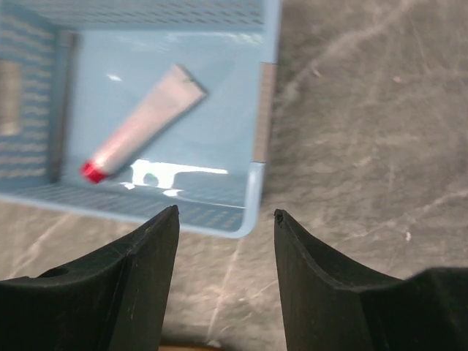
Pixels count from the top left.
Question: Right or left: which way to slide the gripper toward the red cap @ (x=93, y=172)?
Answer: left

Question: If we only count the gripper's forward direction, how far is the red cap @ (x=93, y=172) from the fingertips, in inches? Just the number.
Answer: 5.8

